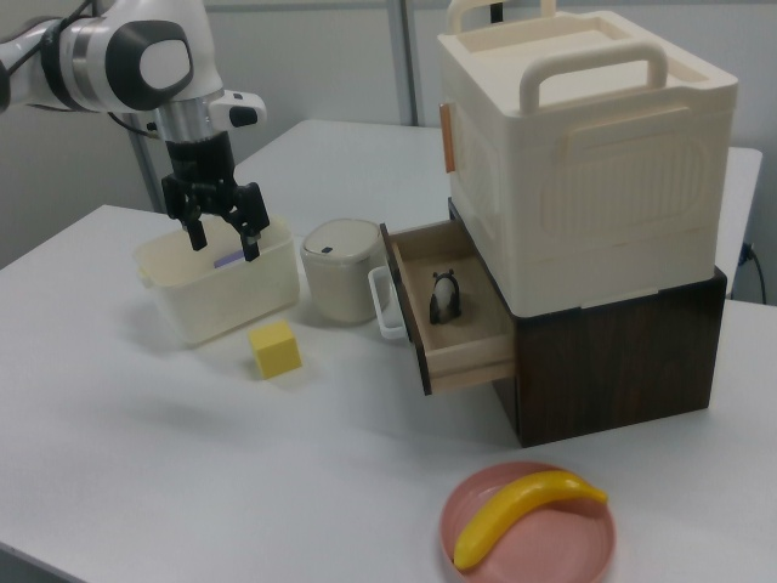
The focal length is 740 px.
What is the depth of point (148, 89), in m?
0.75
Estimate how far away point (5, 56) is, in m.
0.74
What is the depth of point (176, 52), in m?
0.77
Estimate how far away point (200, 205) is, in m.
0.94
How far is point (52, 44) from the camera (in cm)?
75.2
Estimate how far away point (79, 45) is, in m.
0.74
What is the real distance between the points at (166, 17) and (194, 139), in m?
0.14
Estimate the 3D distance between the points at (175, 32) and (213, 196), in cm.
20.9
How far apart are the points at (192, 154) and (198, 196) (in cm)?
7.1
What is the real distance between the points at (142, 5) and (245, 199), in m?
0.24
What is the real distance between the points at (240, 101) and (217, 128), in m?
0.04
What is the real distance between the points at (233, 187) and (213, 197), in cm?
3.0
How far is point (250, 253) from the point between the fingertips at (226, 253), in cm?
5.2
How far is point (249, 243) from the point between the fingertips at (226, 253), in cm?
5.9
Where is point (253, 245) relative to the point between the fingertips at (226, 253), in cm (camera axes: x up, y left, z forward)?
0.7, -4.3, -4.1
